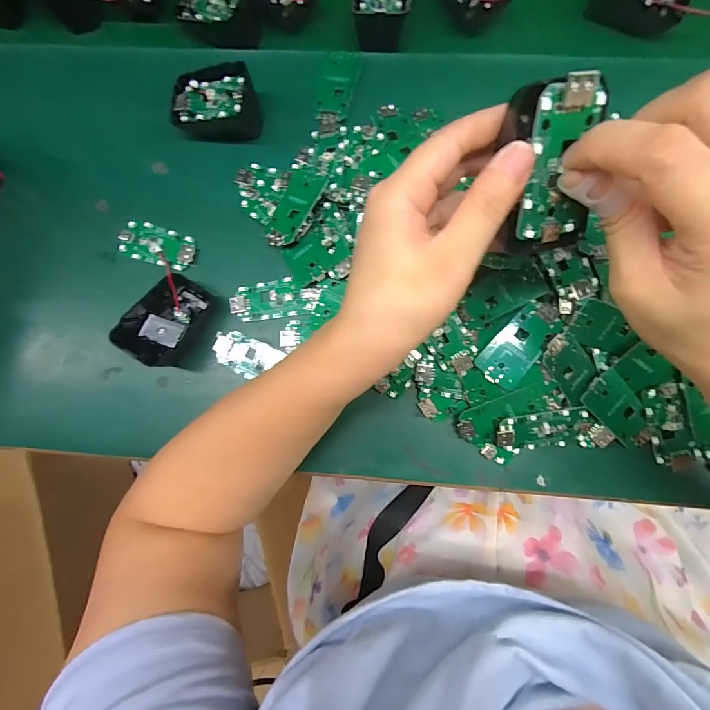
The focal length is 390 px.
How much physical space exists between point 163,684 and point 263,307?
22.9 centimetres

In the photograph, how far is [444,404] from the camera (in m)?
0.29

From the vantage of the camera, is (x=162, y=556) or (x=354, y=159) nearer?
(x=162, y=556)

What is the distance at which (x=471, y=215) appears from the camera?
0.16 metres

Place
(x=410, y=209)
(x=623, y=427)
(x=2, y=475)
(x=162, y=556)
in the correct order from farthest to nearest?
(x=2, y=475) → (x=623, y=427) → (x=162, y=556) → (x=410, y=209)

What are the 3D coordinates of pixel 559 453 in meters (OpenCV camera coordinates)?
(0.151, 0.073, 0.285)

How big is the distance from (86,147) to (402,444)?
0.35m

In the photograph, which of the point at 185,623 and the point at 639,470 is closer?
the point at 185,623

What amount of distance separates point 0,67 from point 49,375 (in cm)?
24.0

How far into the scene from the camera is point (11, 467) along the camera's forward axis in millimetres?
632

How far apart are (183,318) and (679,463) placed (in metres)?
0.38

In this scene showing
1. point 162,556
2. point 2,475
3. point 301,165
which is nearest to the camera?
point 162,556

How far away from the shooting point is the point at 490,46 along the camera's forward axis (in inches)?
12.97

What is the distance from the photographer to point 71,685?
16.2 centimetres

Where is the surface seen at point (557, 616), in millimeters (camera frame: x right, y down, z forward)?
(96, 123, 183)

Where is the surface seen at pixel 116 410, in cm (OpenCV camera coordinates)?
(-19.7, 4.5, 31.8)

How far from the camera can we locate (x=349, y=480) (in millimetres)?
479

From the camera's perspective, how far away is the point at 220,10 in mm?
313

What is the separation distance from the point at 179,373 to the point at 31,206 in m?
0.20

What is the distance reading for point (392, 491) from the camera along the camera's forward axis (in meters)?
0.39

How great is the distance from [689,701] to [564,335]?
0.18 meters

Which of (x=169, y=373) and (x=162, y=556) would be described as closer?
(x=162, y=556)

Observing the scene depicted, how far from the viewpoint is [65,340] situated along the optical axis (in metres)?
0.32
